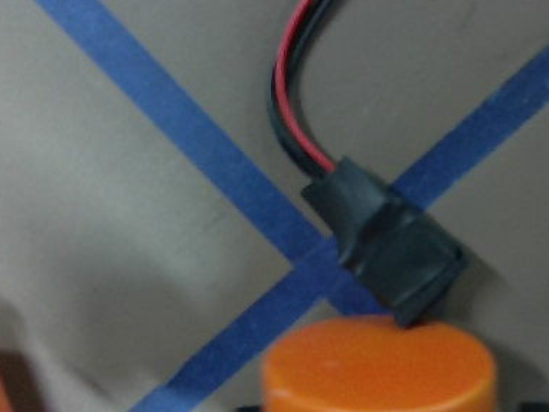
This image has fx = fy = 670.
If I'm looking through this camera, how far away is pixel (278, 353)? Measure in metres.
Roughly 0.136 m
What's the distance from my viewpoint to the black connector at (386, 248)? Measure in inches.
Roughly 5.5 in
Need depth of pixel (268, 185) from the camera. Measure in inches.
Roughly 6.0 in
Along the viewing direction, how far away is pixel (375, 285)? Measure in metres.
Roughly 0.141 m
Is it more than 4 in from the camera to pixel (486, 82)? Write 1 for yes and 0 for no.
1
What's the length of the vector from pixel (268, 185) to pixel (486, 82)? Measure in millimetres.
Roughly 54 mm
